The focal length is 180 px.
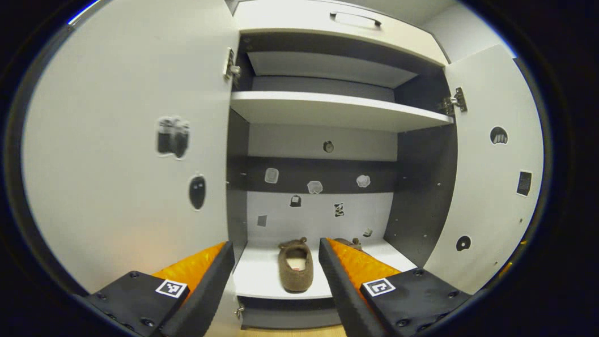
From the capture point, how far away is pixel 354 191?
0.651 m

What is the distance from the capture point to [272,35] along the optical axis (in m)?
0.304

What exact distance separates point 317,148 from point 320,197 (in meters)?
0.199

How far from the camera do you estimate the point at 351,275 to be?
9.4 cm

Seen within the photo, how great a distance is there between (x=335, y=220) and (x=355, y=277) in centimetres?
58.6

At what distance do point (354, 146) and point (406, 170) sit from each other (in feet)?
0.787

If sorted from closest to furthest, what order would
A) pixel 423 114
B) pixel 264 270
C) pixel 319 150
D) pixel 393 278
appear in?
pixel 393 278, pixel 423 114, pixel 264 270, pixel 319 150

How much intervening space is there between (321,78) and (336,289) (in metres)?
0.688

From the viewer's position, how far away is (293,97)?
335 mm

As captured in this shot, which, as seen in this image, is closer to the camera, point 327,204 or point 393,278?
point 393,278

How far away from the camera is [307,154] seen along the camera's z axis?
2.030 feet

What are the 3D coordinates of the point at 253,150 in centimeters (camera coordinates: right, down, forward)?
(-15.5, -6.7, 59.6)

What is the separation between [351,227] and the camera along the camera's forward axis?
2.169 feet

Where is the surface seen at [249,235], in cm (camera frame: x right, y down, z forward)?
(-17.9, 28.7, 61.7)

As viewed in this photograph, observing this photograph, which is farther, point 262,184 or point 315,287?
point 262,184

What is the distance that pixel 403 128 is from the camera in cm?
57.1

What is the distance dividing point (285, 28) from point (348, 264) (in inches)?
18.14

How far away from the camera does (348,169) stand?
0.642m

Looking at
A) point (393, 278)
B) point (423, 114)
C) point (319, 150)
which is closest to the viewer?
point (393, 278)

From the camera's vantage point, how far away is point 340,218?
2.136 feet

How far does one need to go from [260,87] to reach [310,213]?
1.773 ft

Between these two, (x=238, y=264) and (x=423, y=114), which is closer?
(x=423, y=114)

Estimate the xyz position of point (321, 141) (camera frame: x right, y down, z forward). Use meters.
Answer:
(0.076, -0.106, 0.622)
